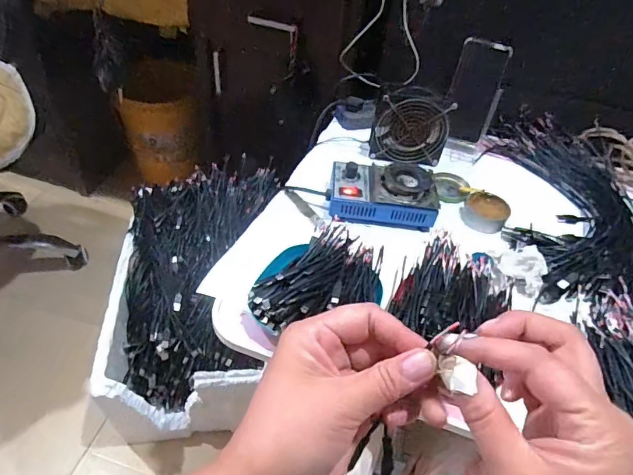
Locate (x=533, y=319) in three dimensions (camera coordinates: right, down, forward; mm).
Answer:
(116, 44, 241)

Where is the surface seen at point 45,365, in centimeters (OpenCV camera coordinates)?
(-68.3, 32.2, 112.4)

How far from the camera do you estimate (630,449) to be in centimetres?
19.5

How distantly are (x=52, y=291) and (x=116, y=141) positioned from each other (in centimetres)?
49.3

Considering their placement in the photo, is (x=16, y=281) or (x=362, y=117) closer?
(x=362, y=117)

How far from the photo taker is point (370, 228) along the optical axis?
0.589m

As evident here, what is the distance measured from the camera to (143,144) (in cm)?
131.9

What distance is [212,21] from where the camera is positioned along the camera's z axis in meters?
0.885

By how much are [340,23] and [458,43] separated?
20.8cm

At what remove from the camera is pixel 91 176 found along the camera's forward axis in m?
1.381

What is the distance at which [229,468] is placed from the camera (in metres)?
0.216

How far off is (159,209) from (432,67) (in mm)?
613

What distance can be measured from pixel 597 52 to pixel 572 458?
0.768m

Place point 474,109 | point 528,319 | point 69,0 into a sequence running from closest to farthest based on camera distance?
point 528,319 → point 474,109 → point 69,0

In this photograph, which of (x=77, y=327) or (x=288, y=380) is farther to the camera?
(x=77, y=327)

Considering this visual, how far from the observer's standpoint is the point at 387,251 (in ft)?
1.831

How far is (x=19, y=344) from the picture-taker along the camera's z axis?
1.085 metres

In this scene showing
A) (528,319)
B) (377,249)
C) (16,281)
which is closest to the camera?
(528,319)

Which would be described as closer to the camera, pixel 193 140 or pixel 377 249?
pixel 377 249

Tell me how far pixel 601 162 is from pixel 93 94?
1.245 meters

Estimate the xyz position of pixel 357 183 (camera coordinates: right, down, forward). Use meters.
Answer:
(0.057, -0.076, 0.637)

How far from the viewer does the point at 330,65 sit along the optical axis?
852 millimetres

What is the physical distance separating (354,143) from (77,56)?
0.837 meters
